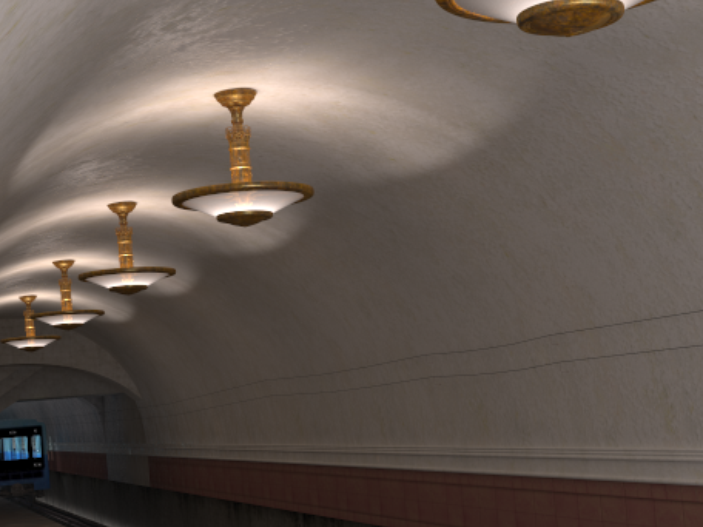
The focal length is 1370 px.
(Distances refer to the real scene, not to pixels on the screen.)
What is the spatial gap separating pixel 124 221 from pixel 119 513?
20991mm

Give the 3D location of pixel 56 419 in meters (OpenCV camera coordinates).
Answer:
(-9.34, 4.96, 43.16)

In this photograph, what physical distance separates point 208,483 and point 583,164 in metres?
16.0

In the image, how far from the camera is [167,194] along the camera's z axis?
14.0 m

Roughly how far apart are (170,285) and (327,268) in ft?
18.1

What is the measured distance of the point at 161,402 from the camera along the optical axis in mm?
26912

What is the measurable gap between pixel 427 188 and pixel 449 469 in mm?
3684

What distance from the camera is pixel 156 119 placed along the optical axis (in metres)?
10.3

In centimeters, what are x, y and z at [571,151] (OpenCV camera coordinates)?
(147, -74, 918)

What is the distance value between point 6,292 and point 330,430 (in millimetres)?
7218

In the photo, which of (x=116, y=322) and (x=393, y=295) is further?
(x=116, y=322)

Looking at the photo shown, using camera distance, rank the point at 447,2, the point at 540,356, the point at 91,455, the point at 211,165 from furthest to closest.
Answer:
the point at 91,455 > the point at 211,165 > the point at 540,356 > the point at 447,2

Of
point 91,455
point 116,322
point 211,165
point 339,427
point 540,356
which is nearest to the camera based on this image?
point 540,356

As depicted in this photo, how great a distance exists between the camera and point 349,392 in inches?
642

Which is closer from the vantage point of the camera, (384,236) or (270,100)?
(270,100)

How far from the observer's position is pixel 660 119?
818cm

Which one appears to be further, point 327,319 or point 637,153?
point 327,319

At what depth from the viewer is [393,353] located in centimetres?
1452

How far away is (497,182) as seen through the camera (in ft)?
33.7

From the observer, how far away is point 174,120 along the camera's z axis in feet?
34.5

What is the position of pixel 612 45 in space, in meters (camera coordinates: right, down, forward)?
(1.47, -1.22, 7.76)

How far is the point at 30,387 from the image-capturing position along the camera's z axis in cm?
3024

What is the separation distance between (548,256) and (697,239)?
1.92 metres
